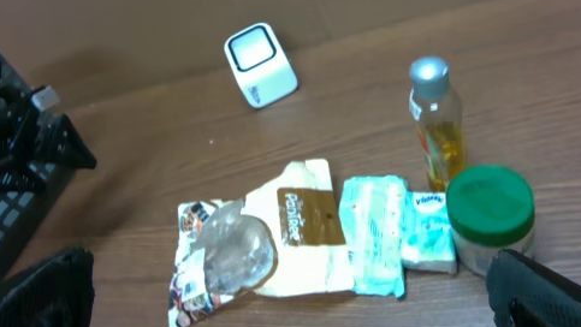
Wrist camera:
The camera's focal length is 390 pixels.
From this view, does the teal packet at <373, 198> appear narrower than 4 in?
Yes
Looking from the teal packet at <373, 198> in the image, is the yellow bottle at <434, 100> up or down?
Up
